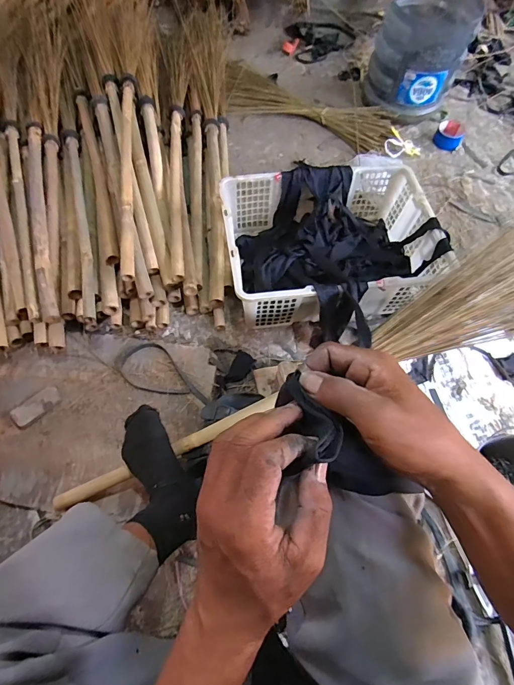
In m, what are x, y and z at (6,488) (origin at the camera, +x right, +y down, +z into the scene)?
(-0.466, 0.271, 0.699)

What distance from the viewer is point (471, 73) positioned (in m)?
1.246

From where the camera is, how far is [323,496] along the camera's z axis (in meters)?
0.255

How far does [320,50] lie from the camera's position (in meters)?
1.300

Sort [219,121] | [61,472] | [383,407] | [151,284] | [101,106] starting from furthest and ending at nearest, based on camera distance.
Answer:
1. [219,121]
2. [101,106]
3. [151,284]
4. [61,472]
5. [383,407]

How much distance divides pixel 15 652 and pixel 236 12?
68.81 inches

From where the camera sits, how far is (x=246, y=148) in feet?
3.716

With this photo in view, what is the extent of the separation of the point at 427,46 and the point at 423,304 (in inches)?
30.50

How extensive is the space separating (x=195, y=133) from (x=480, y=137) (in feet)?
2.837

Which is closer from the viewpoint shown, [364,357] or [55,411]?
[364,357]

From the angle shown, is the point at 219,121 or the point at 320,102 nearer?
the point at 219,121

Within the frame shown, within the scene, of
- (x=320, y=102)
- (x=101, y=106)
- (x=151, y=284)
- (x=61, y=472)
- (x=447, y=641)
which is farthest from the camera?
(x=320, y=102)

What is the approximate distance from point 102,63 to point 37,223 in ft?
1.745

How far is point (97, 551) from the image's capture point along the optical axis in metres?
0.433

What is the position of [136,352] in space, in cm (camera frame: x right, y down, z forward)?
(-27.3, 2.3, 85.0)

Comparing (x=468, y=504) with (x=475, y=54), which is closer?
(x=468, y=504)

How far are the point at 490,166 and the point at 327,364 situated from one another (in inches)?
45.08

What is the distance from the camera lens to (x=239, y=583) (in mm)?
233

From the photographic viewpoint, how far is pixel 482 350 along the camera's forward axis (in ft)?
2.786

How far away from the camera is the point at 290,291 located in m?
0.744

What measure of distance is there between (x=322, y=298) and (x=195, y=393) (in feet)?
1.088

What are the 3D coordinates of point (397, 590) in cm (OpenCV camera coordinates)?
(12.1, 21.3, 32.3)

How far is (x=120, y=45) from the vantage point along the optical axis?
104.7 centimetres
